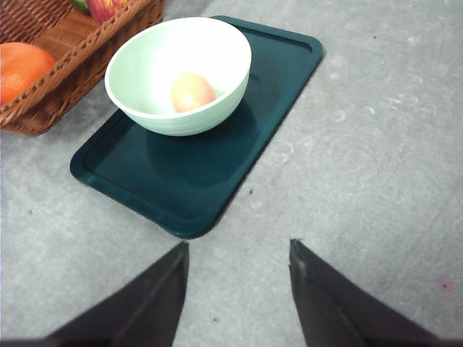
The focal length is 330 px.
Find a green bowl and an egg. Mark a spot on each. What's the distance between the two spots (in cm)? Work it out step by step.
Green bowl: at (207, 47), depth ≈ 33.8 cm
Egg: at (192, 92), depth ≈ 31.6 cm
Difference across the image ≈ 5.3 cm
Depth difference = 33.8 − 31.6 = 2.2 cm
Straight-line distance = √(difference across the image² + depth difference²) = √(5.3² + 2.2²) = 5.7 cm
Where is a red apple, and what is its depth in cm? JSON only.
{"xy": [103, 10], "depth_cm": 37.7}
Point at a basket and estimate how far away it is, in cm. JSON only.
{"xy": [82, 45], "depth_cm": 32.8}
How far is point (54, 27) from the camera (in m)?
0.45
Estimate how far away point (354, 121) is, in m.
0.32
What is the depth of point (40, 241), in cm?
28.5
